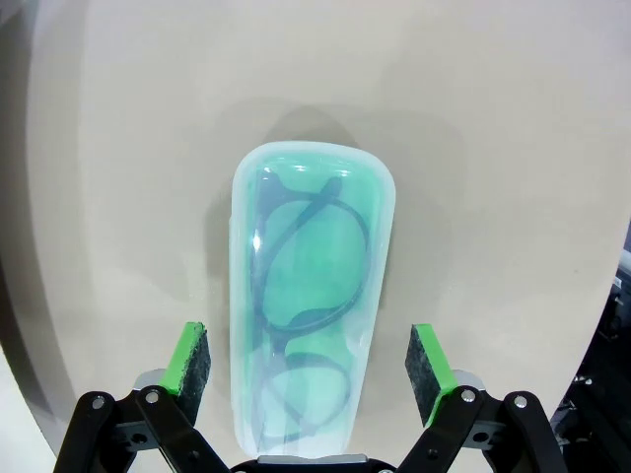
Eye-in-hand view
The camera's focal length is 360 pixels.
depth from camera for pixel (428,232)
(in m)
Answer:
0.153
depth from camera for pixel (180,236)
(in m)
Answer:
0.175
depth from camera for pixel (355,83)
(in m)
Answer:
0.141
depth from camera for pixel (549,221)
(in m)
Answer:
0.141
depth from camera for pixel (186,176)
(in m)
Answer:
0.165
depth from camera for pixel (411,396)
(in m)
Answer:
0.178
